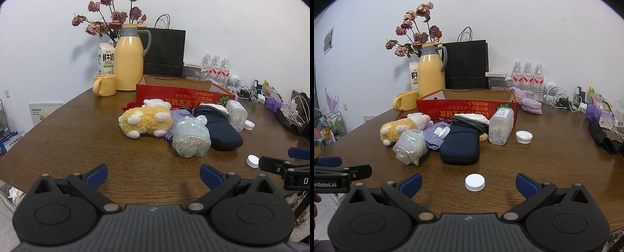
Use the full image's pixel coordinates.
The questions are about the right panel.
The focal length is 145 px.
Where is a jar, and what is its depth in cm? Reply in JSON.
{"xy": [501, 127], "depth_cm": 29.5}
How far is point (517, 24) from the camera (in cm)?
58.6
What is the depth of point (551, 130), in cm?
38.3
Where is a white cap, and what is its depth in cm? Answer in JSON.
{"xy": [475, 182], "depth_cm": 20.2}
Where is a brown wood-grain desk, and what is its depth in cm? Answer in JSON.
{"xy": [555, 165], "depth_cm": 24.1}
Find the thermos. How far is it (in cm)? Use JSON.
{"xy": [431, 75], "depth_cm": 59.9}
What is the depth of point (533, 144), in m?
0.31
